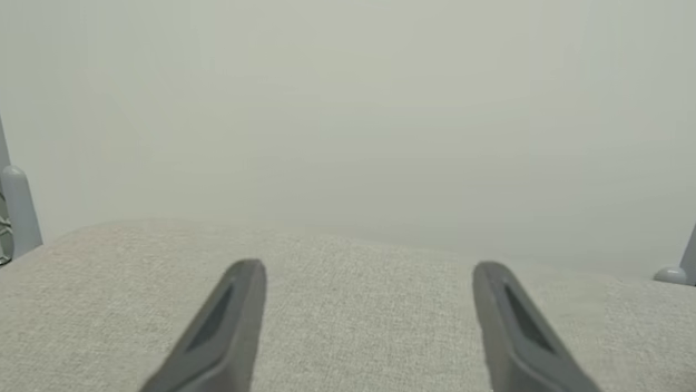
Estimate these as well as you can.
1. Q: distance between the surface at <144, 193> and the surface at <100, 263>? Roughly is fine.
44 centimeters
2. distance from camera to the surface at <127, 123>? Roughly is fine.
79 centimeters
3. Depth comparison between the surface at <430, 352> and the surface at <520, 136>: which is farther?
the surface at <520, 136>
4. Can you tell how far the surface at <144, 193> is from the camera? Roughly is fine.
83 centimeters
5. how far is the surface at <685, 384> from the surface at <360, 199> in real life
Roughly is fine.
50 centimeters
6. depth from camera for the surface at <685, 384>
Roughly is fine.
28 centimeters
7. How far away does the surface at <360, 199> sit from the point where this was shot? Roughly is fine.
74 centimeters
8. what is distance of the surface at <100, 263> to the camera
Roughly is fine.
41 centimeters
